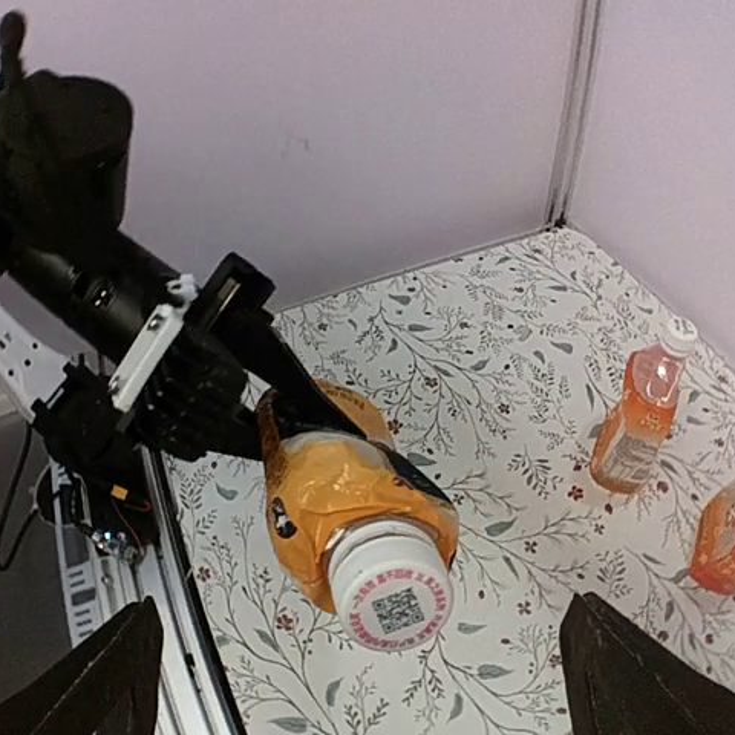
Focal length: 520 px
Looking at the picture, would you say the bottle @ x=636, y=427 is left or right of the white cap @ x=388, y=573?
Right

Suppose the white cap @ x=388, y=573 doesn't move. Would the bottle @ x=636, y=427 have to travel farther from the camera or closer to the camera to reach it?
Closer

